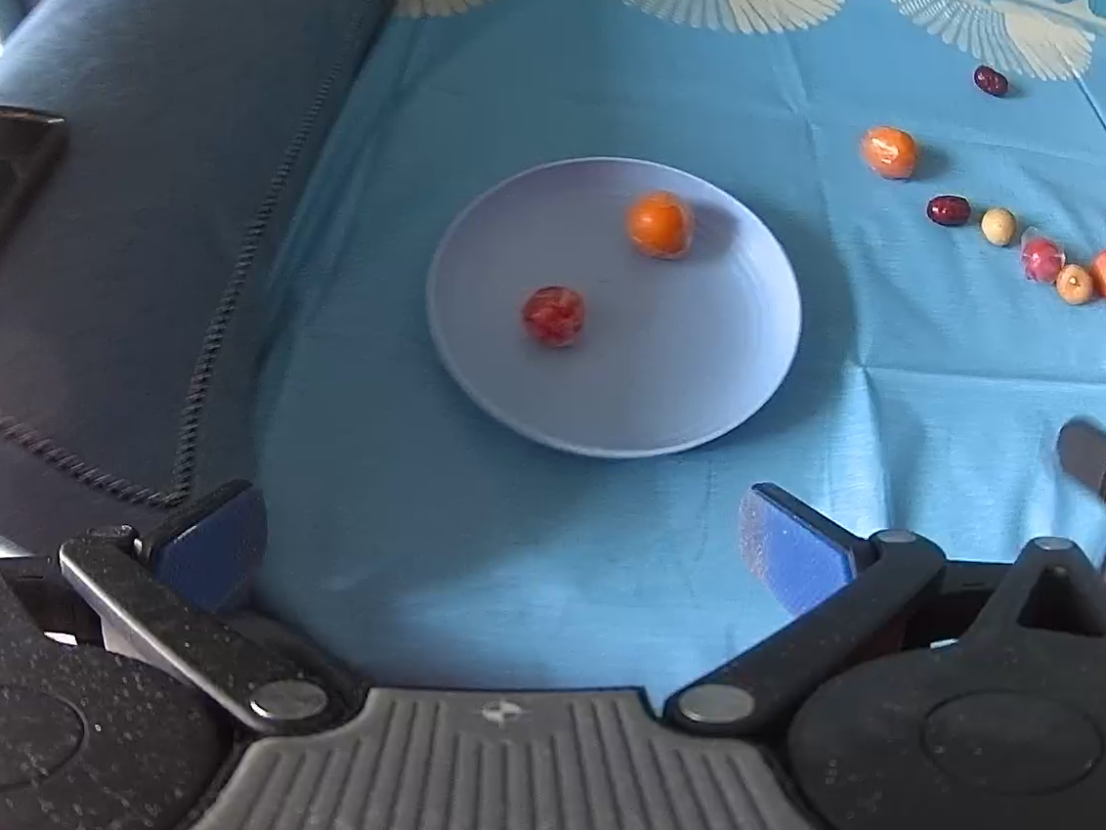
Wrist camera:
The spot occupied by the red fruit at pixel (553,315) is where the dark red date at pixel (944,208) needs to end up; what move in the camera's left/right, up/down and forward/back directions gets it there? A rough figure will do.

Left: 10 inches / down: 3 inches / back: 2 inches.

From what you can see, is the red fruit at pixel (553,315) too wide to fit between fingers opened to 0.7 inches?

Yes.

